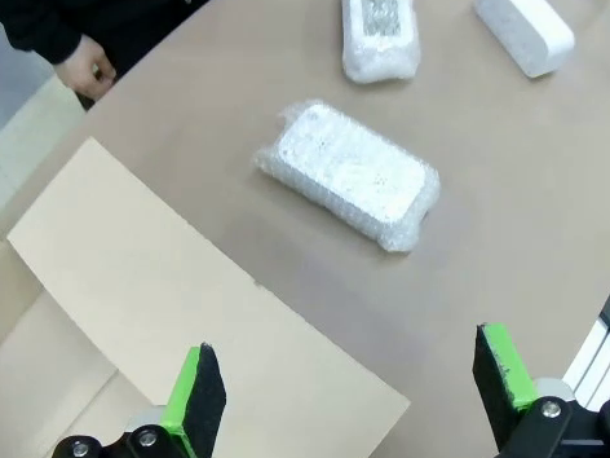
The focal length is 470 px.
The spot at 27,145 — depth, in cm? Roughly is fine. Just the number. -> 155
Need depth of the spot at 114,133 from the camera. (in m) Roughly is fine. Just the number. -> 0.50
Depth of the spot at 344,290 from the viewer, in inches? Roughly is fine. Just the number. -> 18
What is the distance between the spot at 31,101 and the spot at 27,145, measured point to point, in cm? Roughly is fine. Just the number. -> 21
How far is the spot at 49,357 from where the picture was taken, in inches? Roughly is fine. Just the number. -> 17
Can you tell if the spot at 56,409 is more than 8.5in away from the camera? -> yes
